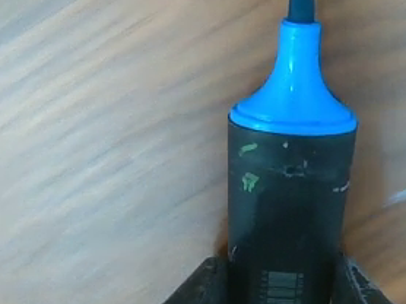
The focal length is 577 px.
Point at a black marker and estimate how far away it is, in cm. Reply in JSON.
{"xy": [278, 228], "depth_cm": 12.7}
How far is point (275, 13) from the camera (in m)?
0.124
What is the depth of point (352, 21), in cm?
12.4
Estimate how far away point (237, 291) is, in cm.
13.9
